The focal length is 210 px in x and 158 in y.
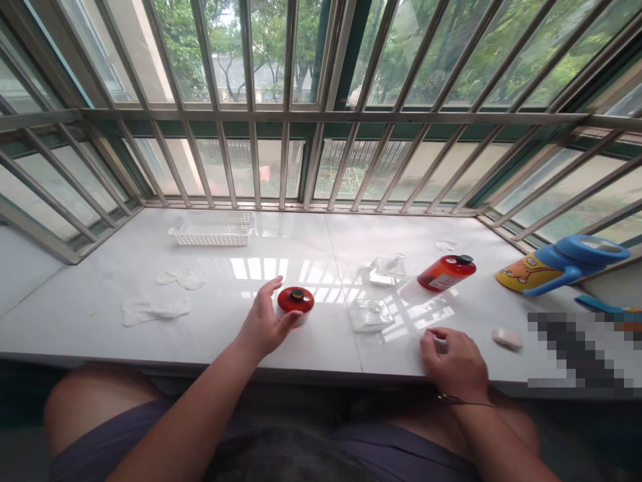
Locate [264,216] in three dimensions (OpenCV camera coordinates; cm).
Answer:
(-24.9, -13.9, 87.0)

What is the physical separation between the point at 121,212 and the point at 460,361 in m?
1.118

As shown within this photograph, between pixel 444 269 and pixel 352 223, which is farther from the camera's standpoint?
pixel 352 223

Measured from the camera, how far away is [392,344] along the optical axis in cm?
49.7

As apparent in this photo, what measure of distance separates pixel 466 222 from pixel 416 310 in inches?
33.70

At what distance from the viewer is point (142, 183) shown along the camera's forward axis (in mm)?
724

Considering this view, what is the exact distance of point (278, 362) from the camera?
1.362ft

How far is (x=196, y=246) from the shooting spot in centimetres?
62.4

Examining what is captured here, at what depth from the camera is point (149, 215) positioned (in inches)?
28.00

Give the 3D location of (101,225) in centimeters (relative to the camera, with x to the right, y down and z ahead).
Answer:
(-79.2, -7.5, 59.2)

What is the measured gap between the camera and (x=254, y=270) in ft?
4.106

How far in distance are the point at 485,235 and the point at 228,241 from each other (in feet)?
3.131

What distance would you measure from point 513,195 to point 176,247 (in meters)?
1.257

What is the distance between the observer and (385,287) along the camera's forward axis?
62.7cm

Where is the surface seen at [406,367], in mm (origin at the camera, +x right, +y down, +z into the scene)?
(163, 335, 469)

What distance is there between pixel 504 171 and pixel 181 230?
1168 mm

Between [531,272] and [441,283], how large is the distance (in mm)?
223

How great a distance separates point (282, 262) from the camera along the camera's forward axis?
1.273 meters

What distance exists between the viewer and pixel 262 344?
32.7 centimetres
